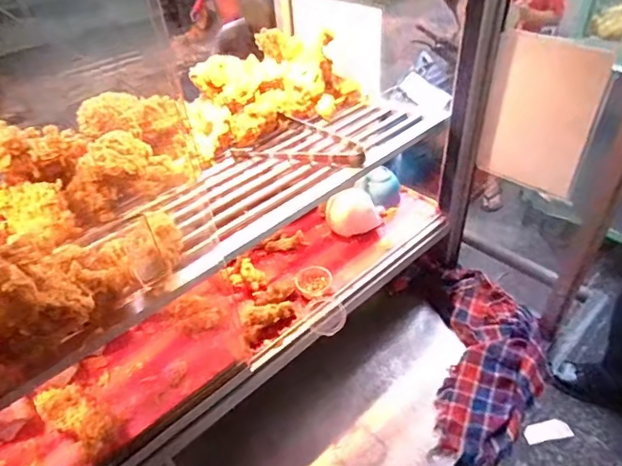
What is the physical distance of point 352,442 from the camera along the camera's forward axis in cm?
63.5

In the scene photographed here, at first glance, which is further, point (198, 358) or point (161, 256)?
point (198, 358)

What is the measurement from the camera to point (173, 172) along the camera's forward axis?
0.607 meters

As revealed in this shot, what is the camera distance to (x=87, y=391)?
556mm

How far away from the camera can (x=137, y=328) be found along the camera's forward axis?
24.37 inches

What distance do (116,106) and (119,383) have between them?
37.8cm

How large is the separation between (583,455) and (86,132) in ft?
5.451

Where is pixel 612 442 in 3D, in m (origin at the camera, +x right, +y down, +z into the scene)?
(0.979, 0.680, 1.443)

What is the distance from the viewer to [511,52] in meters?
0.577

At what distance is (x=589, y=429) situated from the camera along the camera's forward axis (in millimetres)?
1463

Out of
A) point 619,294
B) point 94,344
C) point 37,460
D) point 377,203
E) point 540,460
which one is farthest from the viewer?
point 619,294

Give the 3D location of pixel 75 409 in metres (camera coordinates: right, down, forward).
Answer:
(-0.273, 0.205, 0.515)

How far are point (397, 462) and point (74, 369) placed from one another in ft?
1.470

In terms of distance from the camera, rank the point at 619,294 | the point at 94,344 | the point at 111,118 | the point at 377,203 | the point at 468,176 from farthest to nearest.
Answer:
the point at 619,294 → the point at 377,203 → the point at 468,176 → the point at 111,118 → the point at 94,344

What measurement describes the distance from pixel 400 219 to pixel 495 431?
356 millimetres

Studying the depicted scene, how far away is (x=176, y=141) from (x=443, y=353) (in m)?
0.547

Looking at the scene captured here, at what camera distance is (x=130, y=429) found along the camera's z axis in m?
0.520

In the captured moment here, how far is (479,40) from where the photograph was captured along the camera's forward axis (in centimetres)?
57.5

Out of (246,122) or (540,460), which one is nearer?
(246,122)

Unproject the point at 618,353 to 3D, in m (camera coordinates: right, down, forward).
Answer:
(1.086, 0.426, 1.567)

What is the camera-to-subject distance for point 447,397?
2.210 feet

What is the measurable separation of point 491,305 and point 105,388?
0.609m

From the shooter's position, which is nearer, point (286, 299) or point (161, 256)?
point (161, 256)
